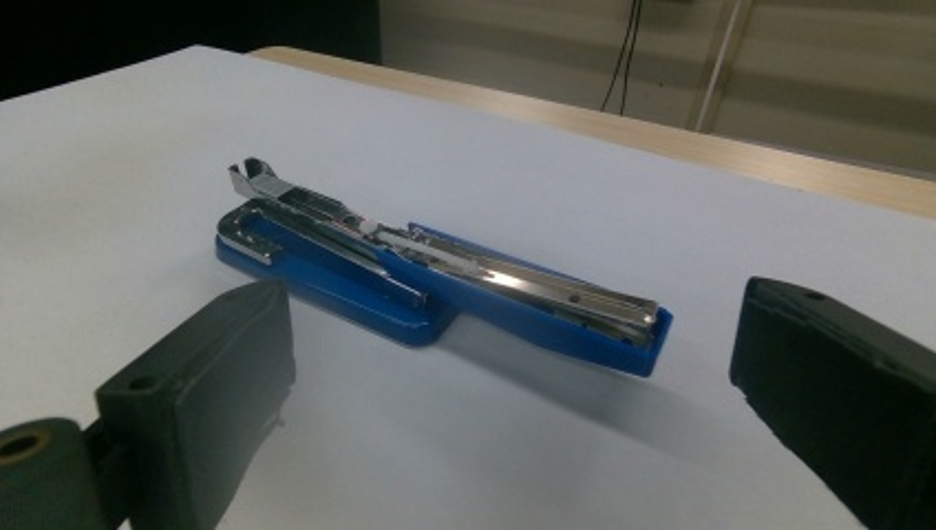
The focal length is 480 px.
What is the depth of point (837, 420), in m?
0.071
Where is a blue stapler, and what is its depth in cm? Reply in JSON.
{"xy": [398, 279], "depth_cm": 19.8}
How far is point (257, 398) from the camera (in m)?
0.078
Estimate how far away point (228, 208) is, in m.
0.278
